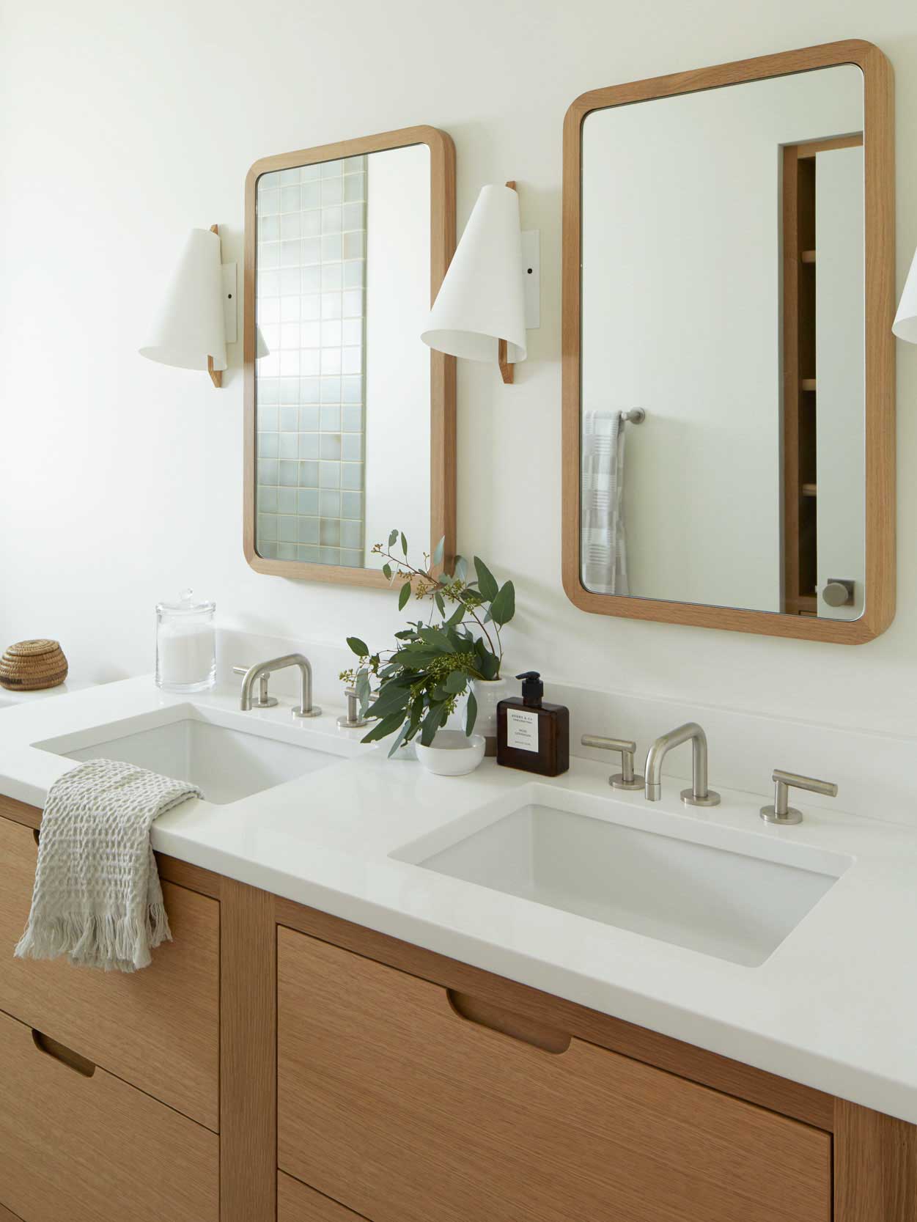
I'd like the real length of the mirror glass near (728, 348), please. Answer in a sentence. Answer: It comes to about 0.7 metres.
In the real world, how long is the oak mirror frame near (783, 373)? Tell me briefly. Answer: Somewhere around 0.7 metres.
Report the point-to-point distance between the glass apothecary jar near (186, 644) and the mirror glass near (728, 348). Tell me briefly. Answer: Close to 1.0 metres.
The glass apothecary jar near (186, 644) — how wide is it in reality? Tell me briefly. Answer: Maybe 0.1 metres.
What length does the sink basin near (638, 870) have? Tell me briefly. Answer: 0.5 metres.
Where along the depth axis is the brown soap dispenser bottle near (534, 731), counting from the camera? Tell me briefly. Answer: 1.9 metres from the camera.
